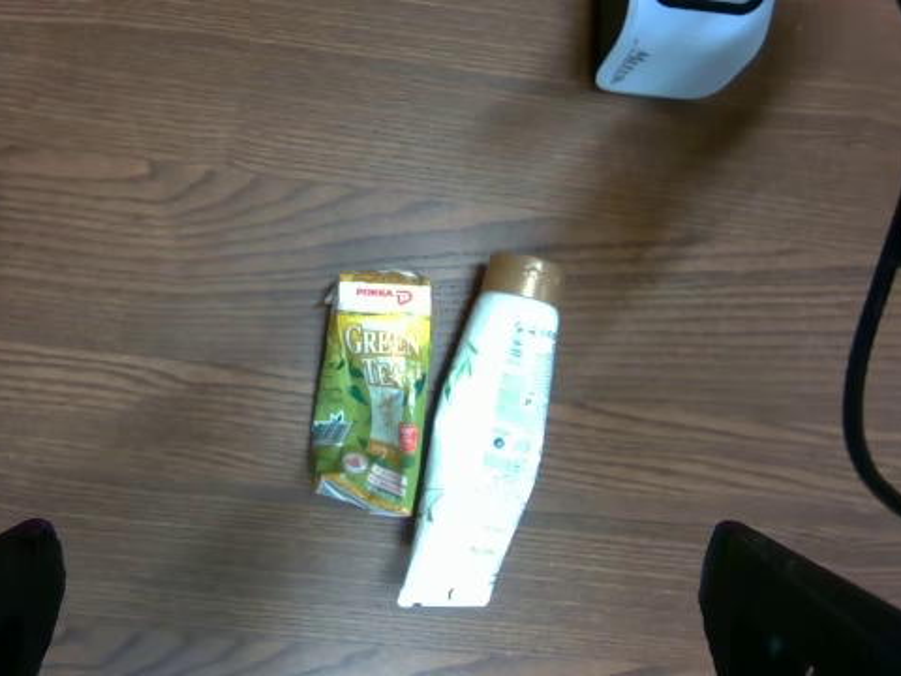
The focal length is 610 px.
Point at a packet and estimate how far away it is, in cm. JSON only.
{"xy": [372, 393], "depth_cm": 34.0}
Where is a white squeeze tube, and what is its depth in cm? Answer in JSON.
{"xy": [492, 404], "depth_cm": 35.1}
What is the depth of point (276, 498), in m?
0.372
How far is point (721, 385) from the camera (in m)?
0.405
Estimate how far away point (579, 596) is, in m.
0.385
